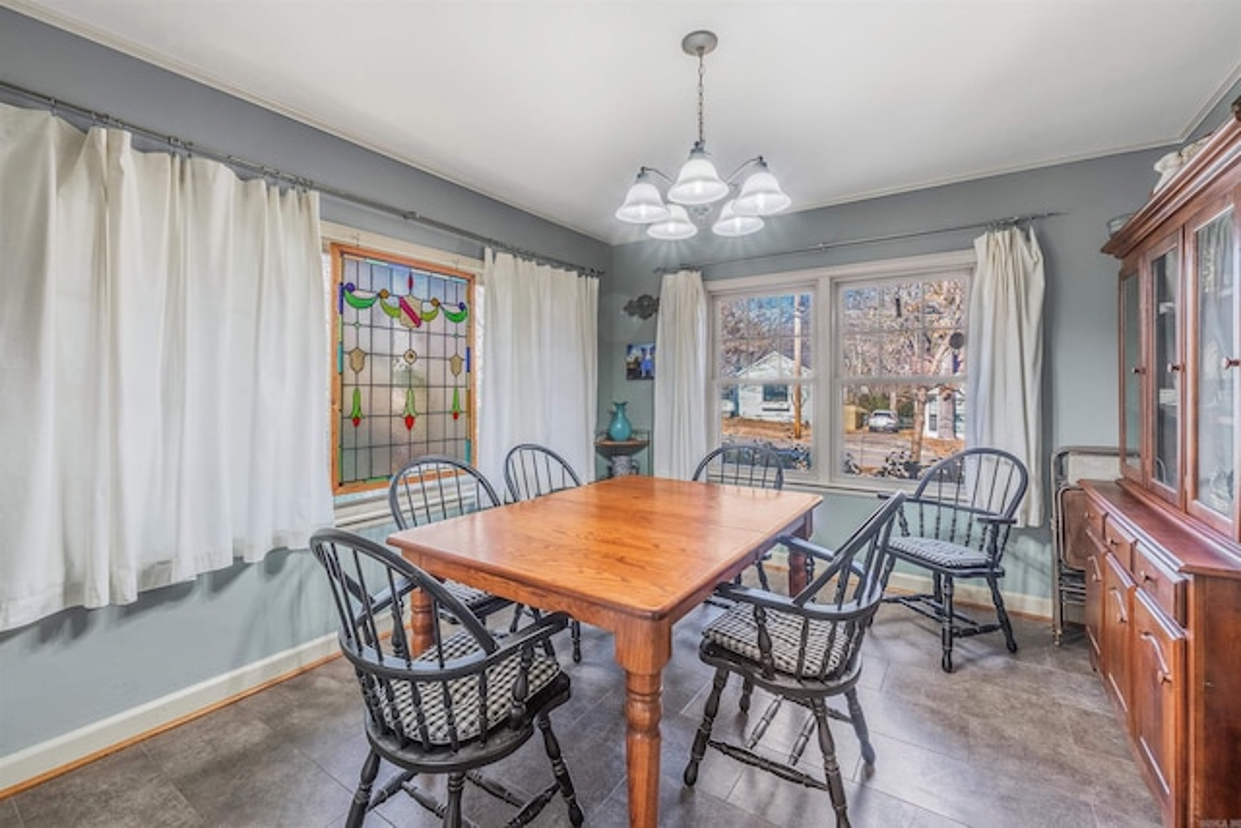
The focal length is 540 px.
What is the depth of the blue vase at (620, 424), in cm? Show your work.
Endpoints: (620, 401), (620, 441)
True size ≈ 31.6 cm
Size in the image = 441 - 401 = 40 px
Distance = focal length * true size / size in the image = 540 * 31.6 / 40 = 426.6 cm
